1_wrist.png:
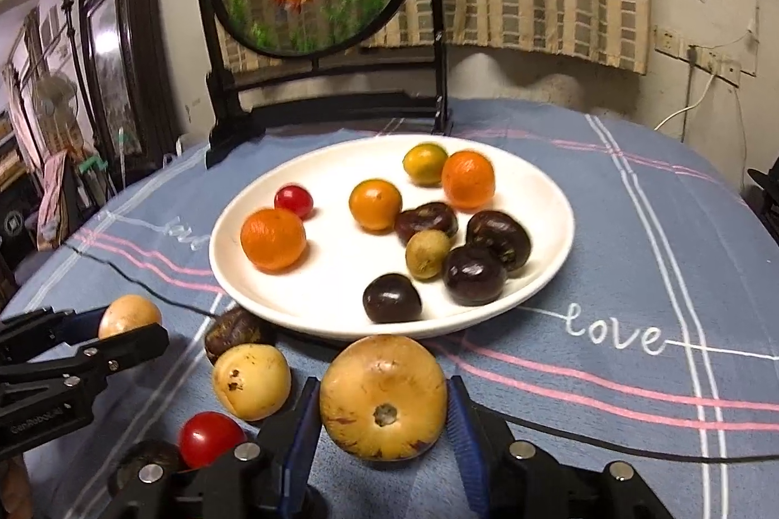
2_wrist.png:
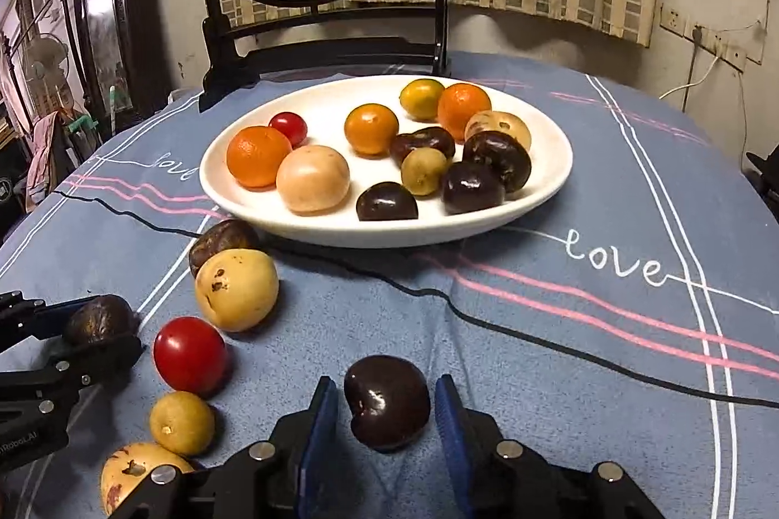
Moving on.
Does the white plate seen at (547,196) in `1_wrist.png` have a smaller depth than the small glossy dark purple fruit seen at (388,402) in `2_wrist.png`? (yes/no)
No.
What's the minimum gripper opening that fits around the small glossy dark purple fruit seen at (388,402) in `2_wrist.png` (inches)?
1.0
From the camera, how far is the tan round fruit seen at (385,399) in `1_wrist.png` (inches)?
4.0
